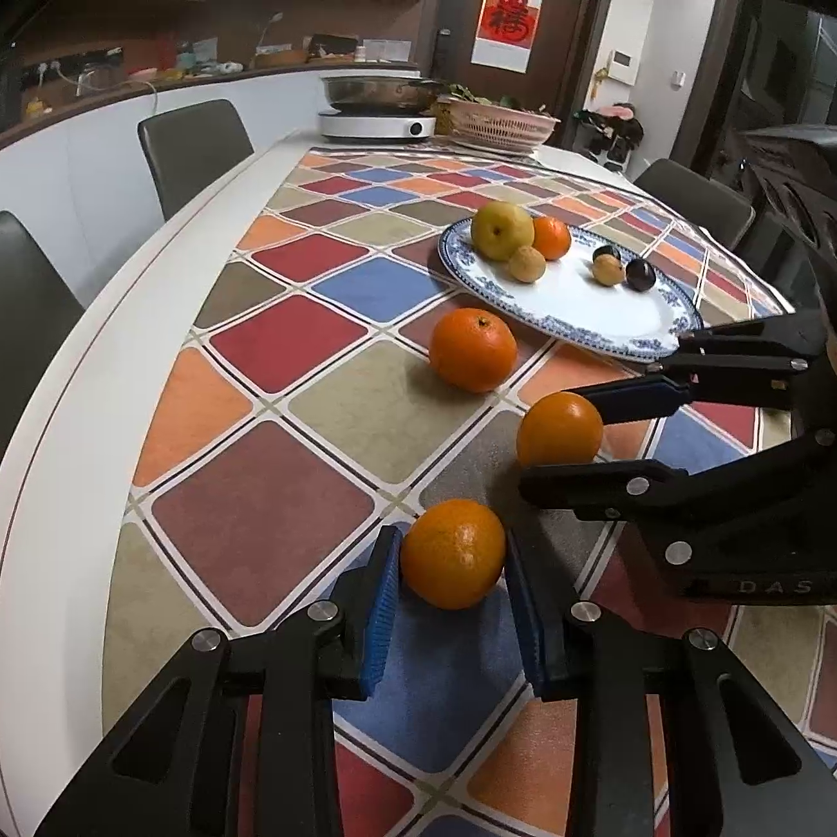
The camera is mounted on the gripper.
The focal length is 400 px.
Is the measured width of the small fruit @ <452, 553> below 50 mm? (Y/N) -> Y
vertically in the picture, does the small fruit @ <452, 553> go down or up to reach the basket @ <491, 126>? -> up
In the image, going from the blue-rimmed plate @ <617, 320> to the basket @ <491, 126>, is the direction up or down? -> up
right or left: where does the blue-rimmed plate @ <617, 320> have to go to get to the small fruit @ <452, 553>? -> left
